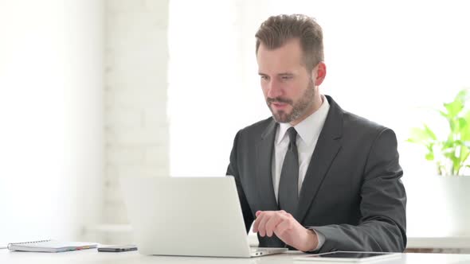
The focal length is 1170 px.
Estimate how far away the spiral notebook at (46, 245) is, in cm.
319.5
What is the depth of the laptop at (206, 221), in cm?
272.9
